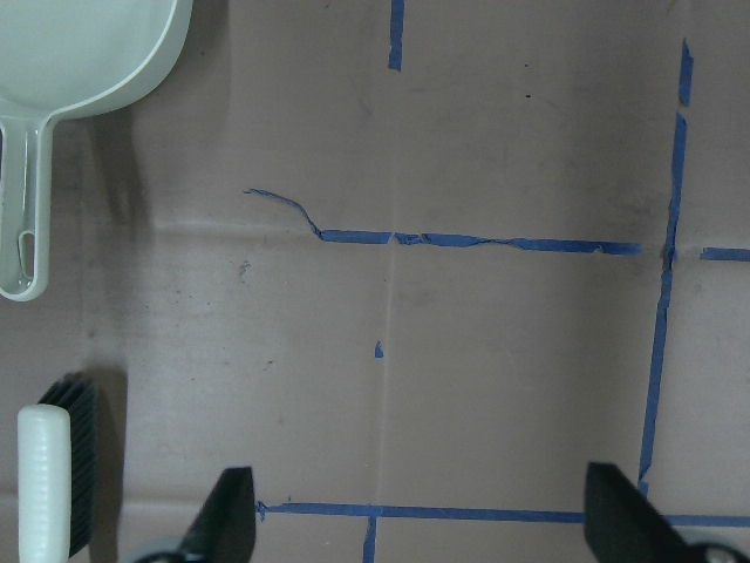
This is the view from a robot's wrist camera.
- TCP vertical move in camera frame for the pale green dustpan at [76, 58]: up
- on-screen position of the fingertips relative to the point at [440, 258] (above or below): below
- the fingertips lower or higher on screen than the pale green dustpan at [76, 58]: lower
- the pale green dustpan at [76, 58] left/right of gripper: left
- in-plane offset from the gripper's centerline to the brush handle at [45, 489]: 26.9 cm left and 13.0 cm down
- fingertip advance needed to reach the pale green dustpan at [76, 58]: 29.7 cm
